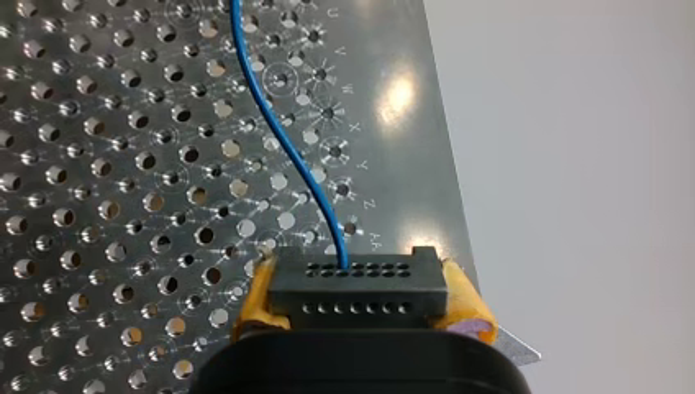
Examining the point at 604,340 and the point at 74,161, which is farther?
the point at 604,340

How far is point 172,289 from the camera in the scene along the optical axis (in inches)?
9.25

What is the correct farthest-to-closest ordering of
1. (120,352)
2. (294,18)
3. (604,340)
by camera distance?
(604,340) → (294,18) → (120,352)

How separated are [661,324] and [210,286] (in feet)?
0.829

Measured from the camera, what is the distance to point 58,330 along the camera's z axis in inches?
8.90

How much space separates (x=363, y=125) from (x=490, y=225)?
0.292 ft

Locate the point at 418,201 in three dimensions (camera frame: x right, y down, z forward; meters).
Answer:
(0.036, -0.005, 0.256)

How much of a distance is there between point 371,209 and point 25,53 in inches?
7.08

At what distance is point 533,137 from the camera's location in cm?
27.7

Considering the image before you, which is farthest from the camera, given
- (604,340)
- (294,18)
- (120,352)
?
(604,340)

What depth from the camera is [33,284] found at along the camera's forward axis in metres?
0.226

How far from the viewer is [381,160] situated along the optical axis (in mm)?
255

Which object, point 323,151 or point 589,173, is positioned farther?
point 589,173

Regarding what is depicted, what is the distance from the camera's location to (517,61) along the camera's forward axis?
0.908ft

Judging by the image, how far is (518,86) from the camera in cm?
27.6

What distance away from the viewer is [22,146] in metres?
0.229

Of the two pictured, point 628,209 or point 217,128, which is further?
point 628,209

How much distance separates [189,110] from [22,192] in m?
0.084

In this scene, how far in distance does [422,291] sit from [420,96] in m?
0.169

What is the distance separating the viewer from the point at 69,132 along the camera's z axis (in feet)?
0.762

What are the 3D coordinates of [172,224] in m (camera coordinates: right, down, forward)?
(-0.085, 0.006, 0.237)

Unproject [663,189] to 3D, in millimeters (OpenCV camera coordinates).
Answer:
(183, -12, 289)

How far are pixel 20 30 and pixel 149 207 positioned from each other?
10.2 centimetres
